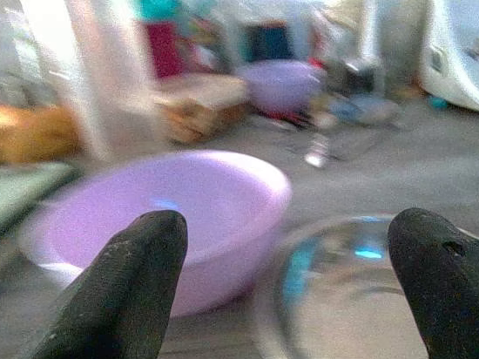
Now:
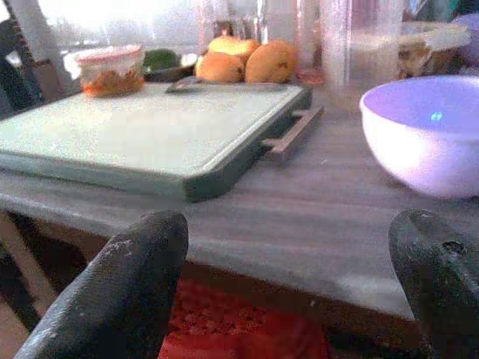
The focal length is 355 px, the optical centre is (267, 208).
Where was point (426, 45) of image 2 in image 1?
[196, 104]
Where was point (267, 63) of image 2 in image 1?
[29, 138]
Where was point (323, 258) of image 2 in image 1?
out of view
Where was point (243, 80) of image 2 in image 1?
out of view
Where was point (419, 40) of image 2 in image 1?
[187, 100]
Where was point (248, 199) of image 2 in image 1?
out of view
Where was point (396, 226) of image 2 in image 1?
on the gripper
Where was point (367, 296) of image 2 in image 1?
out of view
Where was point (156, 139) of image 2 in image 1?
out of view
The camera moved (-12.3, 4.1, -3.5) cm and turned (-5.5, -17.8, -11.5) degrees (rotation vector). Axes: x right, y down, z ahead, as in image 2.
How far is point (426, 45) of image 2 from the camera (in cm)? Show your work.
Same point in image 1: (196, 104)
Lens distortion: small
With the camera's turn undone = (196, 104) rotated by (5.5, 17.8, 11.5) degrees = (333, 65)
Disparity in x = 333 − 426 = -93 px
Pixels from centre = 333 − 267 = 66 px
Depth = (focal length × move right − pixels from centre × move ahead) ÷ disparity = (355 × (-12.3) − 66 × (-3.5)) ÷ (-93) = (-4366.5 − (-231)) ÷ (-93) = -4135.5 ÷ (-93) = 44.5 cm
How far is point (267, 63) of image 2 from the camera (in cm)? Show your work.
Same point in image 1: (29, 138)
Lens distortion: small
With the camera's turn undone = (29, 138) rotated by (5.5, 17.8, 11.5) degrees = (179, 82)
Disparity in x = 179 − 267 = -88 px
Pixels from centre = 179 − 267 = -88 px
Depth = (focal length × move right − pixels from centre × move ahead) ÷ disparity = (355 × (-12.3) − (-88) × (-3.5)) ÷ (-88) = (-4366.5 − 308) ÷ (-88) = -4674.5 ÷ (-88) = 53.1 cm
